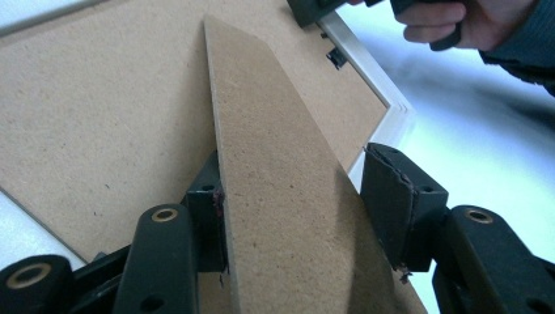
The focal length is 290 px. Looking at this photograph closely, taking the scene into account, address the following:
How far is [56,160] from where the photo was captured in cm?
11.4

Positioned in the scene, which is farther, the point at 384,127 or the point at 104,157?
the point at 384,127

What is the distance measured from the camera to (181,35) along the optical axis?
0.557ft

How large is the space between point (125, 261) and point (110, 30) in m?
0.142

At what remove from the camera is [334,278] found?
0.067 metres

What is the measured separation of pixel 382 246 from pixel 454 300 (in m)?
0.023

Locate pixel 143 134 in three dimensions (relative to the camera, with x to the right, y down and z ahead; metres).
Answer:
(-0.061, -0.011, 0.128)

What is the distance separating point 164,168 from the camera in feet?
0.416

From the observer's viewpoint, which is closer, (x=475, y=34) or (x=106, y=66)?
(x=106, y=66)

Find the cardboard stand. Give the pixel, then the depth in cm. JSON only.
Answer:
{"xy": [275, 196], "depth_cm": 8.1}

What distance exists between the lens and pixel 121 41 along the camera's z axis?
0.149m

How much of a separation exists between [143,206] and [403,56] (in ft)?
1.040

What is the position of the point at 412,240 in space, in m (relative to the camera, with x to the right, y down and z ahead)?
(0.035, 0.022, 0.074)

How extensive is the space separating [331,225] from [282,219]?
0.015 metres

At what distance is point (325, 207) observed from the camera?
0.085 meters

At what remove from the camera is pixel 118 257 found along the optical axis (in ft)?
0.213

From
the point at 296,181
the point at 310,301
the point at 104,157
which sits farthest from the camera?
the point at 104,157

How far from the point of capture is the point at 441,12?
21.1cm
